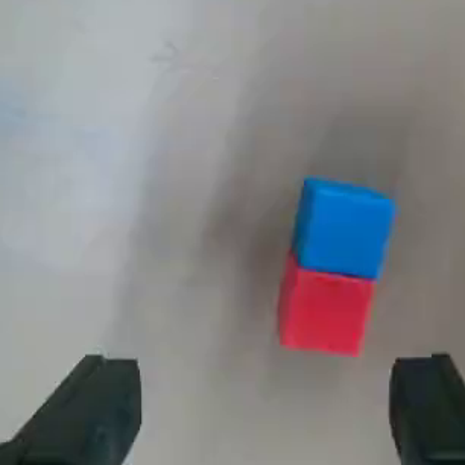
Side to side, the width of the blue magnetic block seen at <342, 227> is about 39 mm.
